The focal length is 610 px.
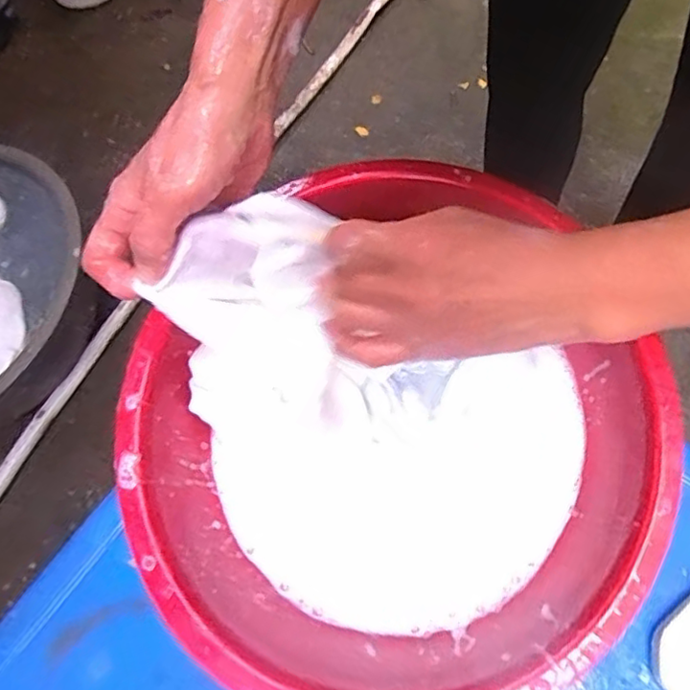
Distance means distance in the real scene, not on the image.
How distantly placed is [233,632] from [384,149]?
928 mm

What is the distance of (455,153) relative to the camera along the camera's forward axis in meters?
1.110

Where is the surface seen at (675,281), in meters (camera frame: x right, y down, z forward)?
(0.150, -0.031, 0.263)

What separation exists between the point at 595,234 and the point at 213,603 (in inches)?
11.97

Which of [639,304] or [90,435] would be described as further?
[90,435]

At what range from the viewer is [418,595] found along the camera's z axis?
0.440 metres

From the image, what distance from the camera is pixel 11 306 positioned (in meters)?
0.939

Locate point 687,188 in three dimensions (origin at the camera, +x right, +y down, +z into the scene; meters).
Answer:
(0.369, -0.171, 0.604)

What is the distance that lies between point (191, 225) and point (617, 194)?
3.005 ft

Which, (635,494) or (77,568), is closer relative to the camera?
(635,494)

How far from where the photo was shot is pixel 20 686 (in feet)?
1.591

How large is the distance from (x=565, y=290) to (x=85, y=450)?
95.4 cm

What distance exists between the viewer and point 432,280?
27.5 centimetres

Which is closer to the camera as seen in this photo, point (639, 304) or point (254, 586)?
point (639, 304)

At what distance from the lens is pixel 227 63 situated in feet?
1.015

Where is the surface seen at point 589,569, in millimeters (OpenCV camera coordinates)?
(146, 126, 379)

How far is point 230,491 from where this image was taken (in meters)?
0.471

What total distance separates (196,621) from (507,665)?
0.566 feet

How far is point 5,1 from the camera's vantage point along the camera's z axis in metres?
1.270

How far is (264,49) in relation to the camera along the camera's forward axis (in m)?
0.319

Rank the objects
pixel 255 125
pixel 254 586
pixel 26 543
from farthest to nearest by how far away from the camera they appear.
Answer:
pixel 26 543
pixel 254 586
pixel 255 125

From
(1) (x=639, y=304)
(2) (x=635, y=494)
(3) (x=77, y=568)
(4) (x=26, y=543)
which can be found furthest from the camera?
(4) (x=26, y=543)

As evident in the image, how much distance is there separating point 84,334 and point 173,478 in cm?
71.4
